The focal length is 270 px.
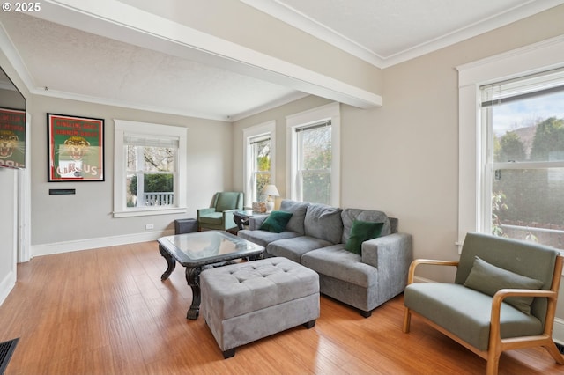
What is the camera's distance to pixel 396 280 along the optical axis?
271cm

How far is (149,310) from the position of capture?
8.35 feet

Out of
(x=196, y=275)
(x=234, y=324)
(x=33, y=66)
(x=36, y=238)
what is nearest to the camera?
(x=234, y=324)

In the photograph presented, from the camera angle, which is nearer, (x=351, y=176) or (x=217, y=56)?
(x=217, y=56)

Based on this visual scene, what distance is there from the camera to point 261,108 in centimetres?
518

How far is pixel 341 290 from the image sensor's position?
8.54ft

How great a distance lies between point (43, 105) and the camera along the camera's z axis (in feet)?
13.9

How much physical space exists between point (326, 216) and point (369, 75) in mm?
1791

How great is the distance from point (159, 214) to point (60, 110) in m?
2.37

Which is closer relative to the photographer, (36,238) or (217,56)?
(217,56)

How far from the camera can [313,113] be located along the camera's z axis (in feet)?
13.4

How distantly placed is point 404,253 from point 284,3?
2.61 m

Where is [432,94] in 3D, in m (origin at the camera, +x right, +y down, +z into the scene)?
(1.57, -0.97, 2.79)

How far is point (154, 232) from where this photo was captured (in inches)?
209

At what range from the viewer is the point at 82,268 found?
367 centimetres

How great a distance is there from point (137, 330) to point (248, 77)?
3.14 metres

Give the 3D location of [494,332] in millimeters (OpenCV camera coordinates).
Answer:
(1275, 869, 1597)

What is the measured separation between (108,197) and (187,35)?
4143 mm

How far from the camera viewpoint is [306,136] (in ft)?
14.4

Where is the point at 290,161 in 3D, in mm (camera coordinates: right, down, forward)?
(142, -440, 4512)

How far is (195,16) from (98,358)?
97.1 inches

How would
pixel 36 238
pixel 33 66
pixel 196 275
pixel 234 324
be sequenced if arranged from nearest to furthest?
pixel 234 324 → pixel 196 275 → pixel 33 66 → pixel 36 238

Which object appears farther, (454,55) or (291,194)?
(291,194)
